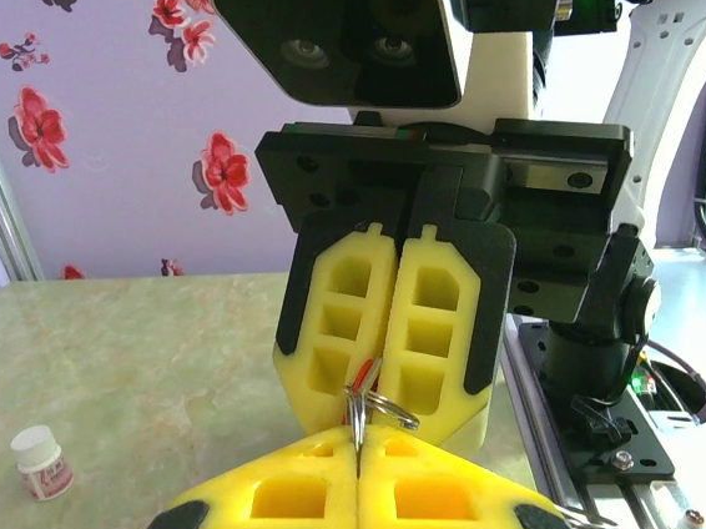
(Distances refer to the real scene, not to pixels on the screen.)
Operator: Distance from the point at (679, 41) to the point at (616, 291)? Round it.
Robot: 0.19 meters
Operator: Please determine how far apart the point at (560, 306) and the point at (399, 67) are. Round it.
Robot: 0.10 meters
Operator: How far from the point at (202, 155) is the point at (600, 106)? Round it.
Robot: 0.54 meters
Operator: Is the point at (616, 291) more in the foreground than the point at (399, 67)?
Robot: No
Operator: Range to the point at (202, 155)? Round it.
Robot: 0.70 meters
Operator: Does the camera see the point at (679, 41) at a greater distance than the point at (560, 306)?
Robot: Yes
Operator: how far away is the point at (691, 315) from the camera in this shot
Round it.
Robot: 0.52 meters
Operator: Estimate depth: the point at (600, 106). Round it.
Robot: 0.62 meters
